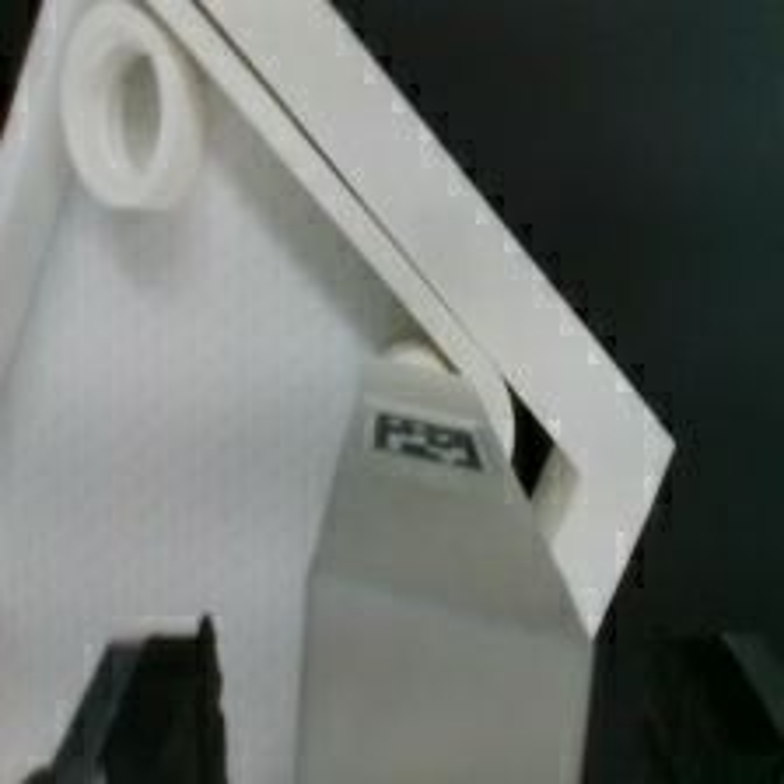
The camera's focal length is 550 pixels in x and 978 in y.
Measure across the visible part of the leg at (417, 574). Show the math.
True size ≈ 3.1 cm
Edge pixels: (311, 568), (563, 583)
Apparent size = √((563 − 311)² + (583 − 568)²) = 252 px
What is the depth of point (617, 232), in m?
0.186
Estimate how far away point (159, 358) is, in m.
0.191
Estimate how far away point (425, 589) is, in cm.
6.1
